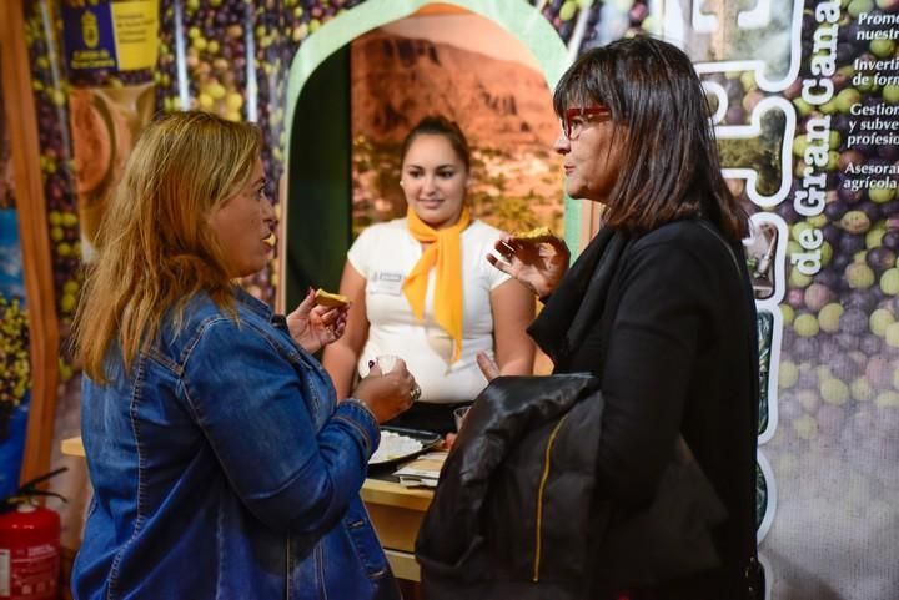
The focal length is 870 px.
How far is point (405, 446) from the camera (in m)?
2.12
